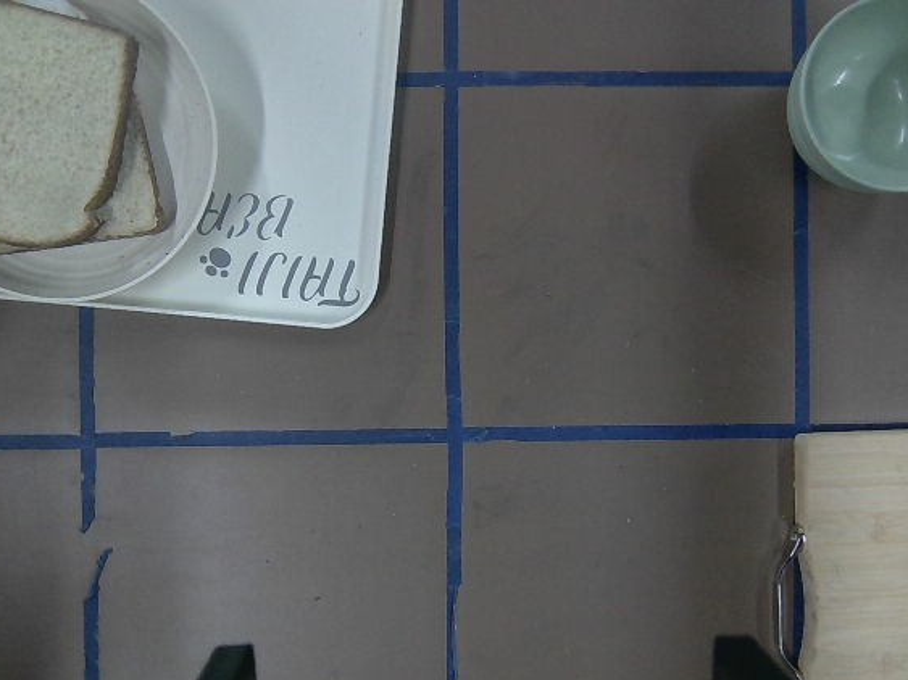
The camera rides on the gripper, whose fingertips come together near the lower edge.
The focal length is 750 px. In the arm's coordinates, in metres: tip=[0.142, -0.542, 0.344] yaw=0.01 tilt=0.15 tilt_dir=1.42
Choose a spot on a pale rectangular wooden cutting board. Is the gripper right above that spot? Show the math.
Pale rectangular wooden cutting board: pixel (866, 484)
Where the gripper would land: (432, 494)
Offset right in the image ~ 0.287 m
Offset up in the image ~ 0.001 m
Image right, in the arm's axes = (cos(yaw), sin(yaw)) = (cos(0.01), sin(0.01)) = (1.000, 0.010)
Image up, in the arm's axes = (-sin(yaw), cos(yaw)) = (-0.010, 1.000)
Move = offset right * image right + offset up * image up = 0.287 * (1.000, 0.010) + 0.001 * (-0.010, 1.000) = (0.287, 0.004) m
New position = tip + move = (0.142, -0.542) + (0.287, 0.004) = (0.429, -0.538) m
Distance to move = sqrt(0.287**2 + 0.004**2) = 0.287 m
Lined up (within 0.02 m)? 0.287 >= 0.02, so no
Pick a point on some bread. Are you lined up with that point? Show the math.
Bread: pixel (31, 84)
Where the gripper would land: (432, 494)
Offset right in the image ~ -0.234 m
Offset up in the image ~ 0.255 m
Image right, in the arm's axes = (cos(yaw), sin(yaw)) = (cos(0.01), sin(0.01)) = (1.000, 0.010)
Image up, in the arm's axes = (-sin(yaw), cos(yaw)) = (-0.010, 1.000)
Move = offset right * image right + offset up * image up = -0.234 * (1.000, 0.010) + 0.255 * (-0.010, 1.000) = (-0.237, 0.253) m
New position = tip + move = (0.142, -0.542) + (-0.237, 0.253) = (-0.095, -0.289) m
Distance to move = sqrt((-0.237)**2 + 0.253**2) = 0.347 m
Lined up (within 0.02 m)? 0.347 >= 0.02, so no
